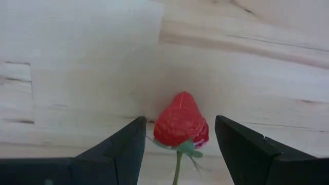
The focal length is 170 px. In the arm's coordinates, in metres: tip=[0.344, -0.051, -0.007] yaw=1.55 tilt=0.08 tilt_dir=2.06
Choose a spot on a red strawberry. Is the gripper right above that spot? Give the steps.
Red strawberry: pixel (179, 123)
Where the gripper would land: (181, 122)
Gap right in the picture: about -0.004 m
Gap up in the picture: about 0.009 m
Picture right, in the arm's axes = (cos(yaw), sin(yaw)) = (cos(1.55), sin(1.55)) = (0.021, 1.000)
Picture up, in the arm's axes = (-sin(yaw), cos(yaw)) = (-1.000, 0.021)
Move = gap right * picture right + gap up * picture up = -0.004 * (0.021, 1.000) + 0.009 * (-1.000, 0.021) = (-0.009, -0.004) m
Target = tip + move = (0.344, -0.051) + (-0.009, -0.004) = (0.335, -0.055) m
Length of the move = sqrt((-0.009)^2 + (-0.004)^2) = 0.010 m
Lined up (within 0.02 m)? 0.010 < 0.02, so yes
